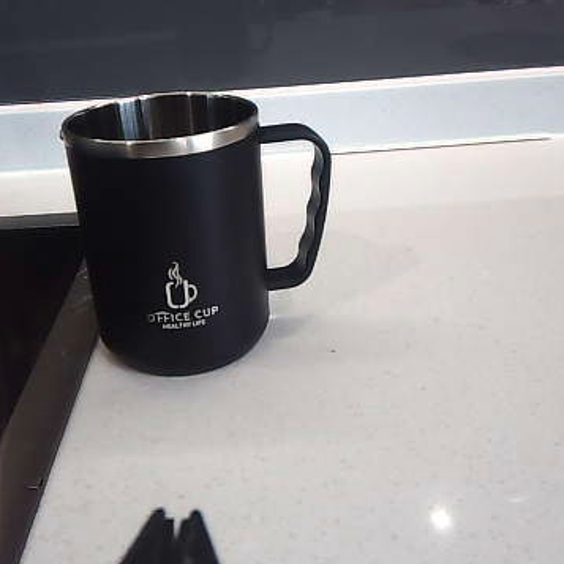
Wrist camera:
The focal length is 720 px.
width of the mug at (166, 233) less than 5.1 cm?
Nope
Up or down in the image: which way must the worktop at (492, 359) move to reach the mug at (166, 233)?
up
Getting the worktop at (492, 359) to the mug at (166, 233) means moving it which way on screen, right or left?
left
